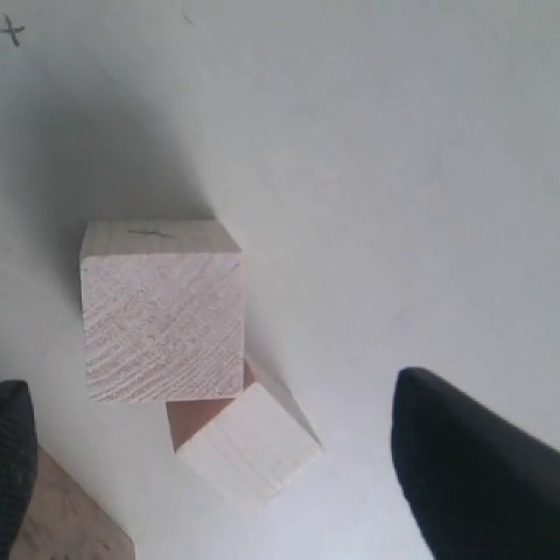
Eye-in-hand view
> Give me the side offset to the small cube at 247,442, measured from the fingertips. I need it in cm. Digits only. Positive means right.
1.5
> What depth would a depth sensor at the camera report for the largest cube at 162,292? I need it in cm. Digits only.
17.3
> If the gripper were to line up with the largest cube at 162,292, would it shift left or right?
left
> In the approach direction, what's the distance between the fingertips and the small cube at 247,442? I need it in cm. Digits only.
6.7
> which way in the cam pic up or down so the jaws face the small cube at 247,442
down
